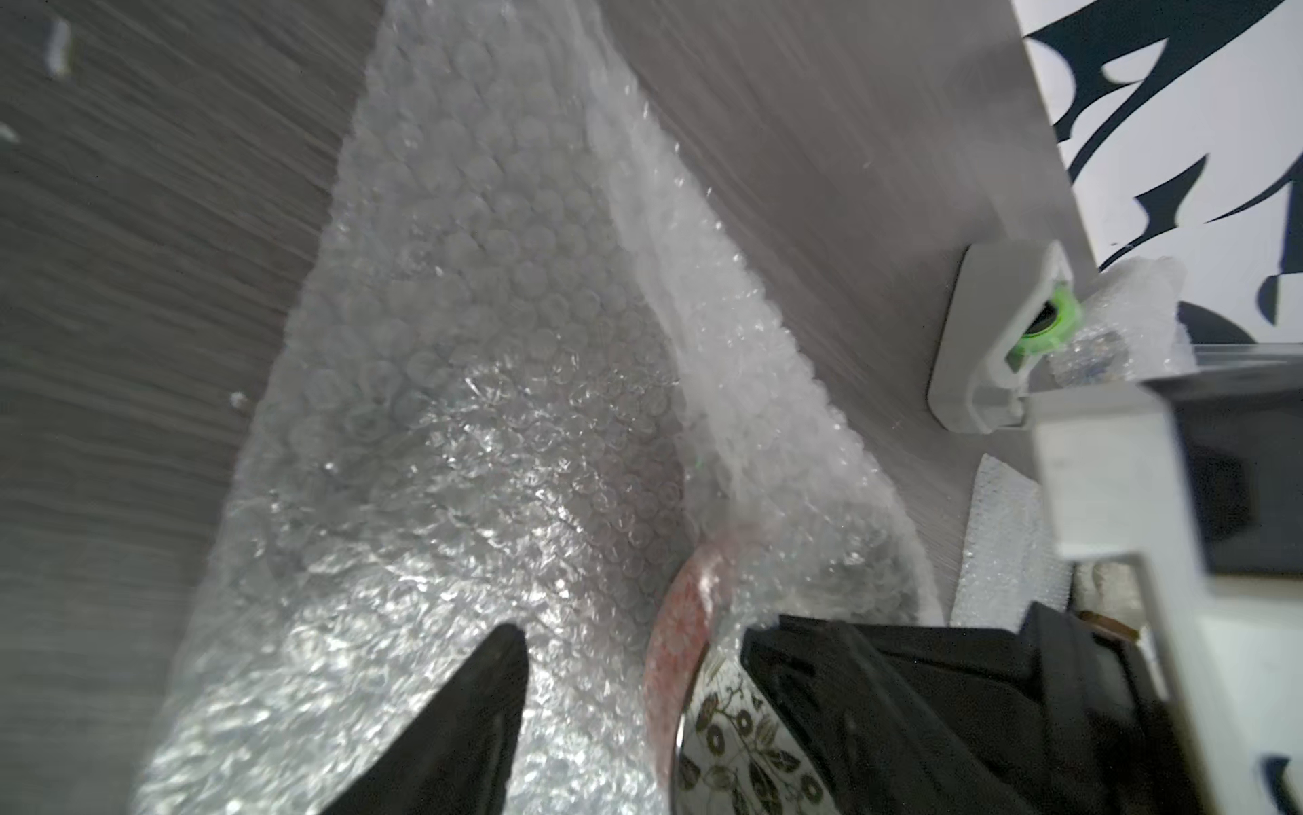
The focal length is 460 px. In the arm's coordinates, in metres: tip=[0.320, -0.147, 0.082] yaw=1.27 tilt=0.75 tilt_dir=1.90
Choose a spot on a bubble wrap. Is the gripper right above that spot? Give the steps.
Bubble wrap: pixel (536, 337)
Going straight down, the gripper lands at: (540, 554)
Gap right in the picture: about -0.001 m
Gap up in the picture: about 0.064 m
Picture right, in the arm's axes = (cos(yaw), sin(yaw)) = (cos(1.27), sin(1.27)) = (0.296, 0.955)
Picture up, in the arm's axes = (-sin(yaw), cos(yaw)) = (-0.955, 0.296)
Move = gap right * picture right + gap up * picture up = -0.001 * (0.296, 0.955) + 0.064 * (-0.955, 0.296) = (-0.061, 0.018) m
New position = tip + move = (0.320, -0.147) + (-0.061, 0.018) = (0.259, -0.129) m
Distance to move = sqrt((-0.061)^2 + 0.018^2) = 0.064 m
Lined up (within 0.02 m)? 0.064 >= 0.02, so no
